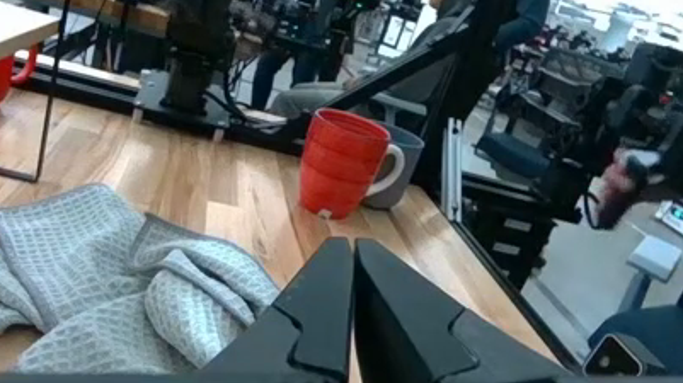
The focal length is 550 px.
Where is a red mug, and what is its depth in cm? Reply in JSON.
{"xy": [348, 142], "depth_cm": 56.6}
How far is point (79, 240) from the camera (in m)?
0.405
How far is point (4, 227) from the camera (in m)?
0.396
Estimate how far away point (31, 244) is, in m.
0.387
